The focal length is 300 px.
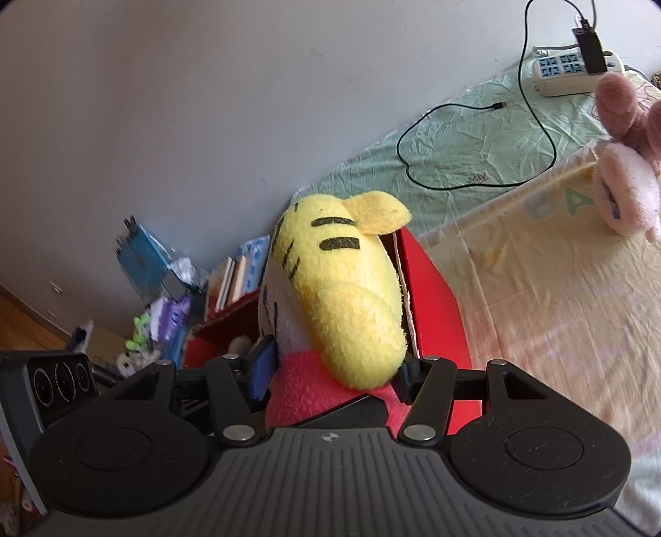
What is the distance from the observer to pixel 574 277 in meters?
0.216

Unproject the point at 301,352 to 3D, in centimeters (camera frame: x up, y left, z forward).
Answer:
(-3.5, 1.2, 12.1)

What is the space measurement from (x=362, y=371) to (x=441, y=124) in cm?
51.6

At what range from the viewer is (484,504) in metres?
0.036

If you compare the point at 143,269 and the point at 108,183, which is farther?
the point at 143,269

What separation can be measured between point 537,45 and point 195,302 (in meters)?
0.947

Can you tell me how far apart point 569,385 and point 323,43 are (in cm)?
60.3

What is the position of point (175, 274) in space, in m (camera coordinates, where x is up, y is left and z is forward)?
(-0.022, 0.418, 0.747)

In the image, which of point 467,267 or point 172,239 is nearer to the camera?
point 467,267

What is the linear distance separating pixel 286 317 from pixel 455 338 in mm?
165

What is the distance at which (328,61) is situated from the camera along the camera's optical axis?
1.570ft

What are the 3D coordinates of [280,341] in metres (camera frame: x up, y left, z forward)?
(-0.031, 0.021, 0.123)

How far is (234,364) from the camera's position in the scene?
0.302 ft

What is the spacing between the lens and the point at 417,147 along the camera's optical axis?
493 mm

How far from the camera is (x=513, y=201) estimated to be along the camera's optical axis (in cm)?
30.2

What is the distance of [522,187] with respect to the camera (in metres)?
0.301

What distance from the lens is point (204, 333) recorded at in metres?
0.355

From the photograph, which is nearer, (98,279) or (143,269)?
(143,269)

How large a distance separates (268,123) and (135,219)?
53.1 cm

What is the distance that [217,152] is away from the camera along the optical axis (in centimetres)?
63.3

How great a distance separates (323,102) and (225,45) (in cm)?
22.9

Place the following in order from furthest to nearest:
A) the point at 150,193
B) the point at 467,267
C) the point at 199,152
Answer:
the point at 150,193 > the point at 199,152 > the point at 467,267

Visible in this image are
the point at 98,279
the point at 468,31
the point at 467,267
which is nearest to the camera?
the point at 467,267
